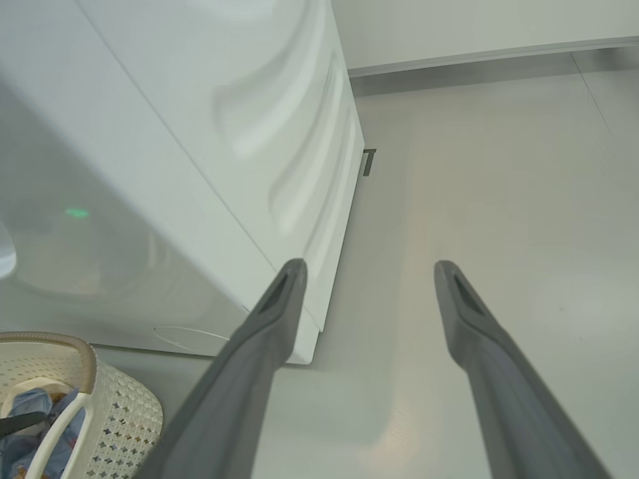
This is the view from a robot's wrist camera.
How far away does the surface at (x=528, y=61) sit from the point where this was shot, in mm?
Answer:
It's roughly 690 millimetres from the lens.
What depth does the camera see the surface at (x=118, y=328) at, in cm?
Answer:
Roughly 38.6 centimetres from the viewpoint.
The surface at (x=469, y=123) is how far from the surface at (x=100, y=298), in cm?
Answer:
It comes to 63.9 centimetres.
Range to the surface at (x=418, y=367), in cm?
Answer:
It's 36.8 centimetres away.
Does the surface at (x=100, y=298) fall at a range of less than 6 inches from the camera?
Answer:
no
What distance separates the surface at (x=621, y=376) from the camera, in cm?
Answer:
Roughly 29.7 centimetres.
